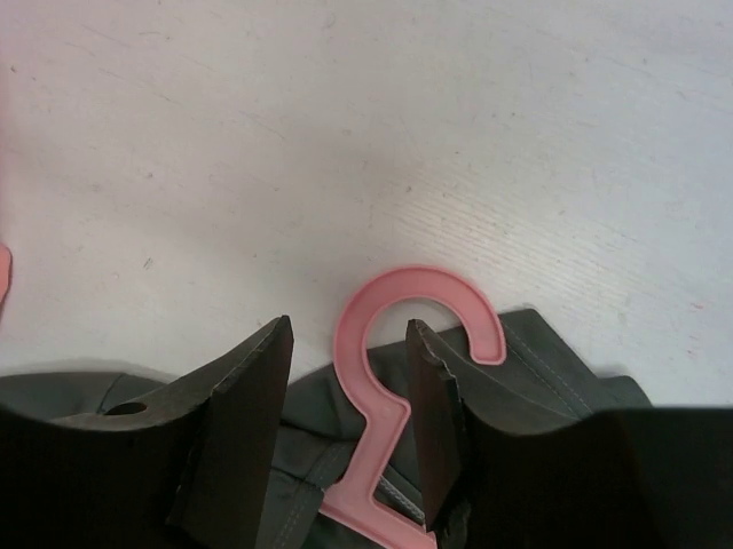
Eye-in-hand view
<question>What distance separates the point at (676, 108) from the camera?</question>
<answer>~0.199 m.</answer>
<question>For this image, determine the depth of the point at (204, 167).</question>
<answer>~0.224 m.</answer>
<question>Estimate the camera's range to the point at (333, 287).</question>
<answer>~0.220 m.</answer>
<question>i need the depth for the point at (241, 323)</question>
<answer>~0.225 m.</answer>
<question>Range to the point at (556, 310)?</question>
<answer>~0.209 m.</answer>
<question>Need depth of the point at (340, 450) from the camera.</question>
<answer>~0.213 m.</answer>
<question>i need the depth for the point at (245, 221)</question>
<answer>~0.223 m.</answer>
